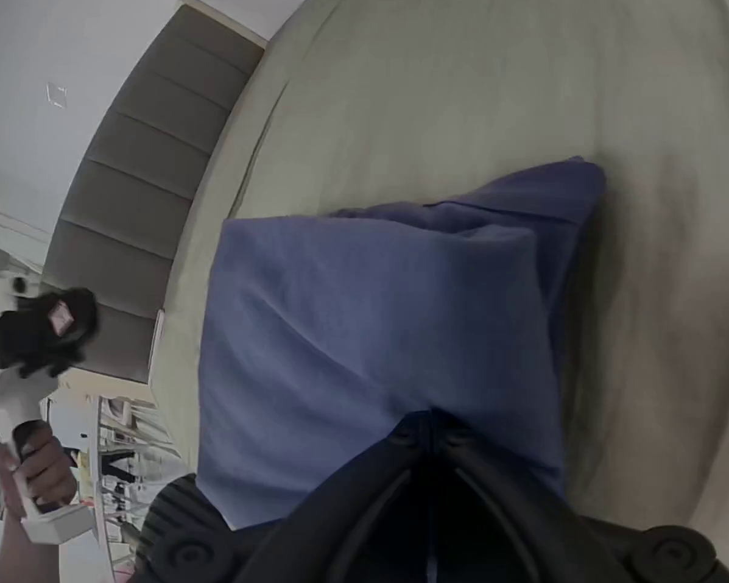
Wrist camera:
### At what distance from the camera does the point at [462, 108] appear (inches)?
~6 inches

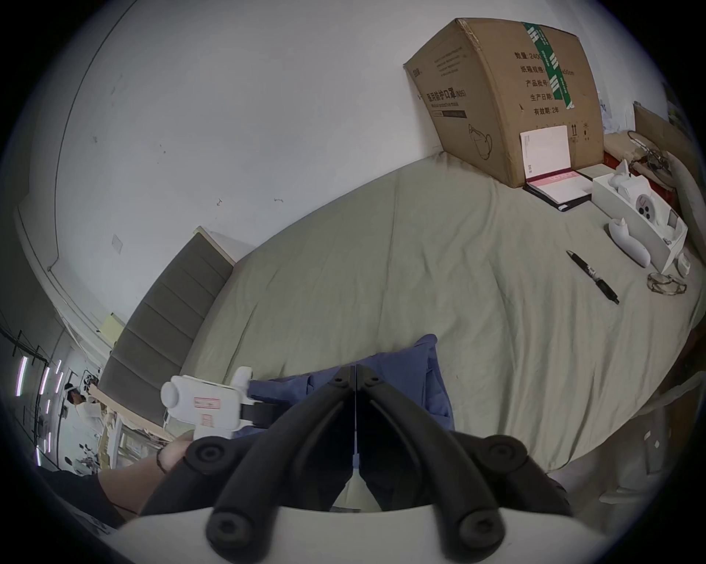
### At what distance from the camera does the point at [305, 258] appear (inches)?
~29 inches

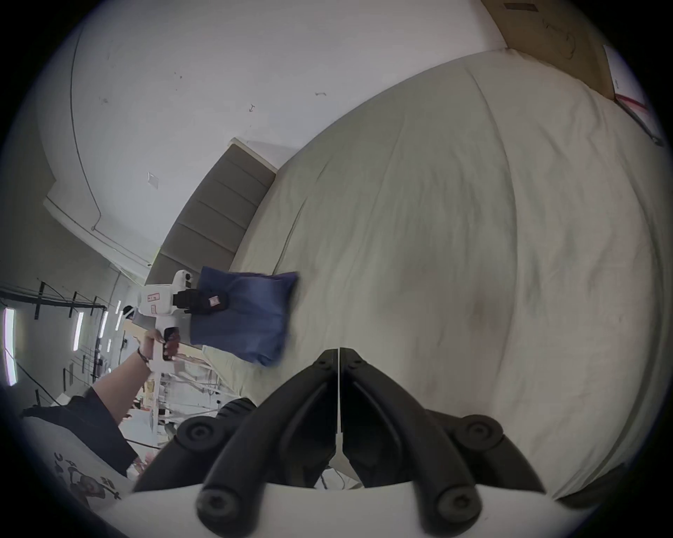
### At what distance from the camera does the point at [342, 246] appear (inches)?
~14 inches

